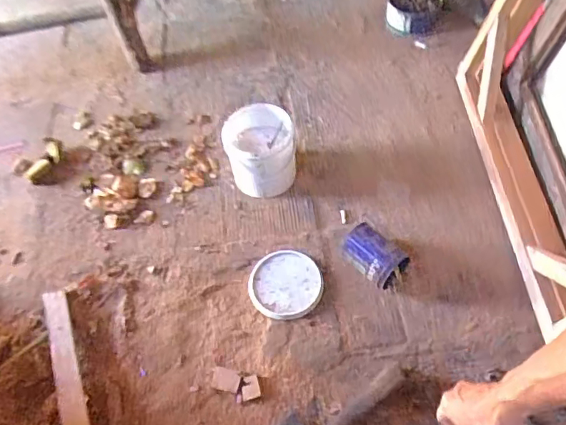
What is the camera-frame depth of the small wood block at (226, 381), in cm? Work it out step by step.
Edges: (211, 375), (240, 381)
True size across the line of sight ≈ 7.0 cm
Apparent size = √((240 − 211)² + (381 − 375)²) = 30 px
Focal length ≈ 490 px
Depth = focal length × true size ÷ apparent size = 490 × 7.0 ÷ 30 = 114.3 cm
